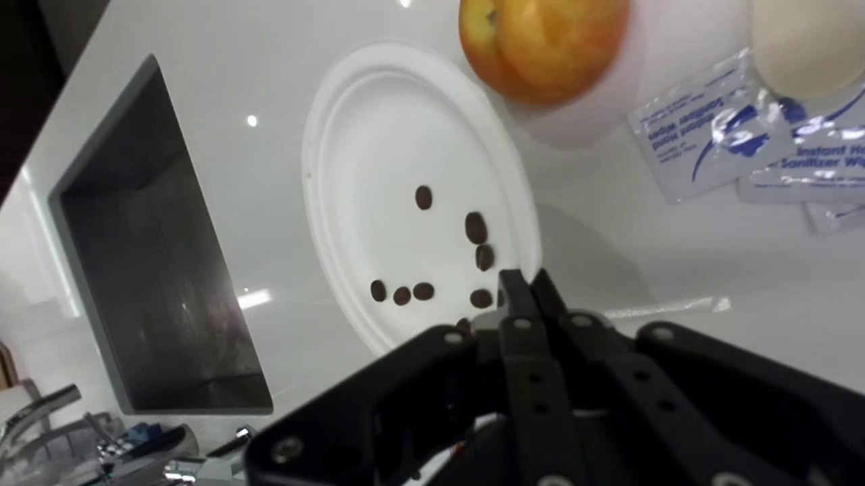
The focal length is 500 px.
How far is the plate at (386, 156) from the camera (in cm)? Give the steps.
Actual size ~ 11.5 cm
Edge pixels: (355, 50), (463, 318)
Size in the image = sqrt((463 - 355)**2 + (318 - 50)**2) = 289 px
Depth = focal length * actual size / size in the image = 500 * 11.5 / 289 = 19.9 cm
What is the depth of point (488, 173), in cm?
17.9
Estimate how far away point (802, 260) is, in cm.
21.9
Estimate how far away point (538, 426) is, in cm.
8.4
